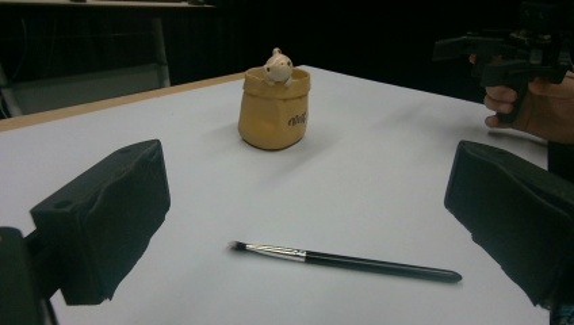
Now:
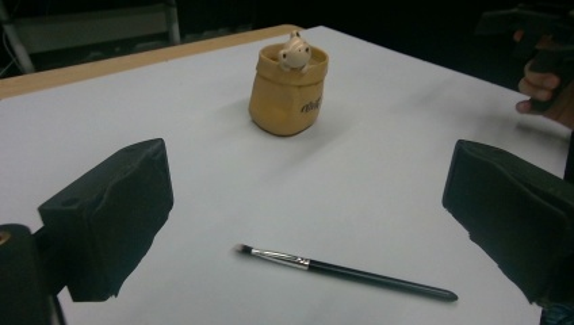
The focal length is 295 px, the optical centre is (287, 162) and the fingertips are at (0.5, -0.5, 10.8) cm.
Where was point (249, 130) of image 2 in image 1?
[240, 147]
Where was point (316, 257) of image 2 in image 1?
[312, 249]
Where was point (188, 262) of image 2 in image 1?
[183, 261]
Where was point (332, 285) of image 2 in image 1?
[331, 273]
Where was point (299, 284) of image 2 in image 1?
[298, 275]
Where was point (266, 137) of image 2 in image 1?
[256, 152]
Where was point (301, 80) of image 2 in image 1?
[286, 93]
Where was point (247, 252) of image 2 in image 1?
[241, 248]
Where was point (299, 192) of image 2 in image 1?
[292, 195]
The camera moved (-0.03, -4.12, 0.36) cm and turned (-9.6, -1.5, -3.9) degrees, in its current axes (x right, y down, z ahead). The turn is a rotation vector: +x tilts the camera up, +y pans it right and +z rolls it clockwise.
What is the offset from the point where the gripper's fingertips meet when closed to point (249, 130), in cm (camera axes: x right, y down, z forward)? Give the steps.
Same point in image 1: (240, 147)
Lens distortion: small
With the camera's turn undone = (240, 147) rotated by (9.6, 1.5, 3.9) degrees = (250, 94)
Disparity in y = 94 - 130 = -36 px
Pixels from centre = 94 - 162 = -68 px
Depth = (focal length * move down - pixels from centre * move ahead) / disparity = (295 * (-4.12) - (-68) * 0.36) / (-36) = (-1215.4 - (-24.48)) / (-36) = -1190.92 / (-36) = 33.1 cm
Right of the camera = (x - centre x) * depth / focal length = (249 - 287) * 33.1 / 295 = -4.3 cm
Down from the camera = (y - centre y) * depth / focal length = (130 - 162) * 33.1 / 295 = -3.6 cm
From the fingertips = (right, down, depth) - fingertips = (-4.3, -3.6, 33.1) - (0.5, -0.5, 10.8) = (-4.8, -3.1, 22.3) cm
Is that point where the fingertips would close? no
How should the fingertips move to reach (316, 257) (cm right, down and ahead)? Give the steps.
Same point in image 1: (312, 249)
Lens distortion: small
With the camera's turn undone = (312, 249) rotated by (9.6, 1.5, 3.9) degrees = (315, 199)
Disparity in y = 199 - 257 = -58 px
Pixels from centre = 199 - 162 = 37 px
Depth = (focal length * move down - pixels from centre * move ahead) / disparity = (295 * (-4.12) - 37 * 0.36) / (-58) = (-1215.4 - 13.32) / (-58) = -1228.72 / (-58) = 21.2 cm
Right of the camera = (x - centre x) * depth / focal length = (316 - 287) * 21.2 / 295 = 2.1 cm
Down from the camera = (y - centre y) * depth / focal length = (257 - 162) * 21.2 / 295 = 6.8 cm
From the fingertips = (right, down, depth) - fingertips = (2.1, 6.8, 21.2) - (0.5, -0.5, 10.8) = (1.6, 7.3, 10.4) cm
Is that point where the fingertips would close? no
